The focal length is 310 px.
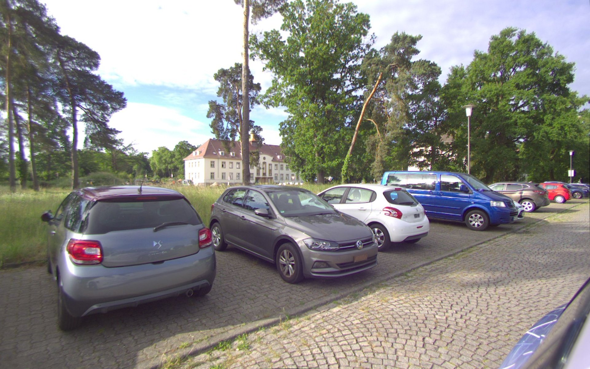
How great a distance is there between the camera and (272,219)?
5258 millimetres

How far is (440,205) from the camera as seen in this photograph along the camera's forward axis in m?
11.0

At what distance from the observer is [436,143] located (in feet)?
141

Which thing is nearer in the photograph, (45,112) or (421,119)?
(45,112)

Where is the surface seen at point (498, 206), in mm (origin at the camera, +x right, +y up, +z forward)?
(6630, -788, 9740)

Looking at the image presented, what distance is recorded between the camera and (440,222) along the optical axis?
440 inches

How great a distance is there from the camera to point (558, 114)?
4714 cm

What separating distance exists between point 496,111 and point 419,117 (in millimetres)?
11745

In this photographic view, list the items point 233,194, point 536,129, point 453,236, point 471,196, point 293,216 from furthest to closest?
1. point 536,129
2. point 471,196
3. point 453,236
4. point 233,194
5. point 293,216

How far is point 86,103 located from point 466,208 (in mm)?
47705

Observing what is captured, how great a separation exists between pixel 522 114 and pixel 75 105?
62243 millimetres

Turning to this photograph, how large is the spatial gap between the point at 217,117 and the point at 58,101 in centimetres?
2267

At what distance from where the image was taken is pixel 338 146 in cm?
4452

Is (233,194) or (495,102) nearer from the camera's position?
(233,194)

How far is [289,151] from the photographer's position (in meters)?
76.8

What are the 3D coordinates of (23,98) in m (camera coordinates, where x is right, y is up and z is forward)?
(-32.80, 9.68, 37.37)

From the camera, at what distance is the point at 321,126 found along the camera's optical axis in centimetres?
4616

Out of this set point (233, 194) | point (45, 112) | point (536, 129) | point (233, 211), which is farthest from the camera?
point (536, 129)

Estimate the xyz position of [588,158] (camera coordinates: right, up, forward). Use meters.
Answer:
(77.24, 5.50, 79.11)

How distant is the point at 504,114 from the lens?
48.4 m

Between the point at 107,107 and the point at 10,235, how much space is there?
41.3 metres

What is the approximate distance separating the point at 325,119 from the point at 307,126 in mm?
2900
